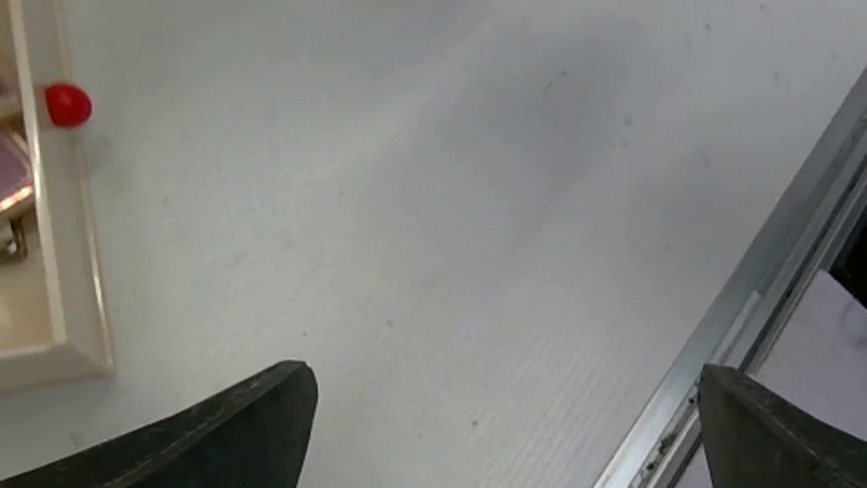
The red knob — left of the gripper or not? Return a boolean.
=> true
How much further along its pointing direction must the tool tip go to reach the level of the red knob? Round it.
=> 17 cm
